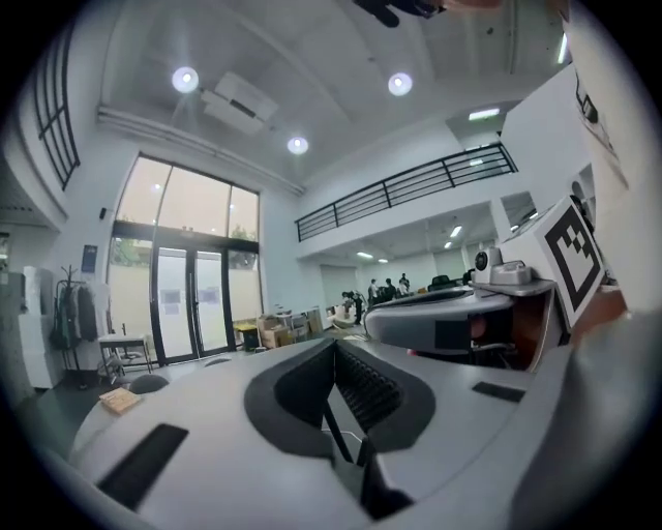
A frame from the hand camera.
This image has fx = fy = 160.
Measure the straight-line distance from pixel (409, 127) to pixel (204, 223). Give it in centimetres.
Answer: 638.0 centimetres
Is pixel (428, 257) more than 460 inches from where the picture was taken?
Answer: no
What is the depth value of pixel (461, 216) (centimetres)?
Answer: 362.0 centimetres
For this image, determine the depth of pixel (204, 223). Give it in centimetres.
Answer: 317.5 centimetres
